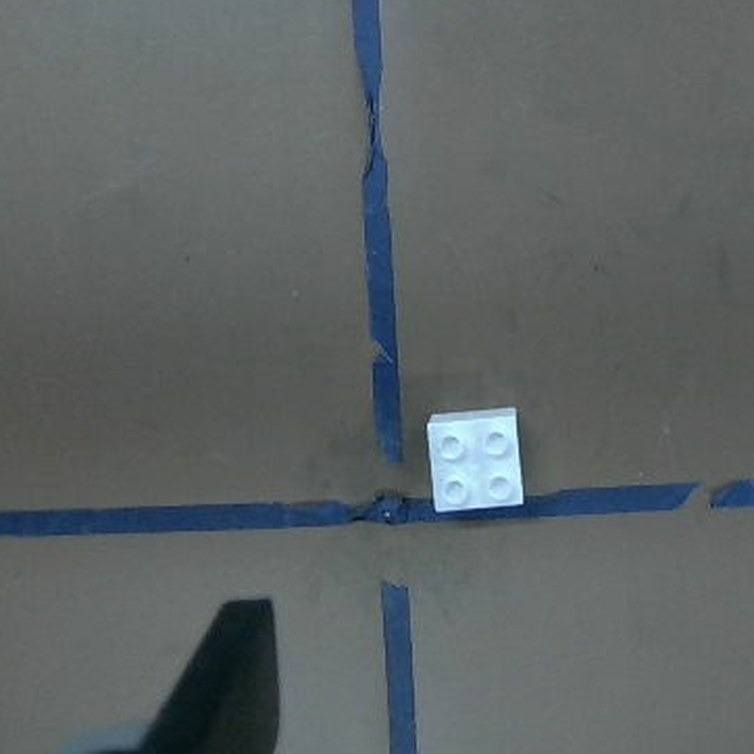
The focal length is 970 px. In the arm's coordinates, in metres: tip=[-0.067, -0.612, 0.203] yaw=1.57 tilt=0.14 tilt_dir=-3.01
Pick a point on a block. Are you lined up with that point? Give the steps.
Block: pixel (473, 446)
Going straight down, the gripper lands at: (538, 438)
Error right in the picture ≈ -0.023 m
Error up in the picture ≈ 0.001 m
Picture right, in the arm's axes = (cos(yaw), sin(yaw)) = (cos(1.57), sin(1.57)) = (0.001, 1.000)
Picture up, in the arm's axes = (-sin(yaw), cos(yaw)) = (-1.000, 0.001)
Move = error right × picture right + error up × picture up = -0.023 × (0.001, 1.000) + 0.001 × (-1.000, 0.001) = (-0.001, -0.023) m
New position = tip + move = (-0.067, -0.612) + (-0.001, -0.023) = (-0.068, -0.635) m
Distance to move = √((-0.001)² + (-0.023)²) = 0.023 m
Lined up (within 0.02 m)? 0.023 ≥ 0.02, so no
